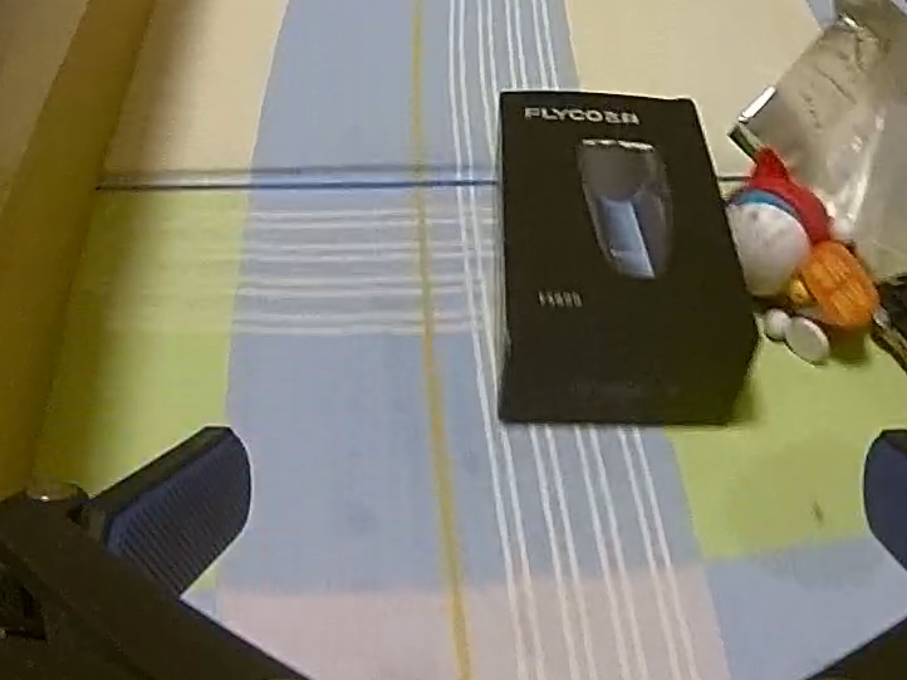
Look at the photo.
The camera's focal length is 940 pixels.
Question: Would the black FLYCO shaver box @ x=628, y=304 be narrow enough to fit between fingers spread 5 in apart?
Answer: Yes

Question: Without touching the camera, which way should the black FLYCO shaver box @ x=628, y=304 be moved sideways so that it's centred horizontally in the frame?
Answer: Left

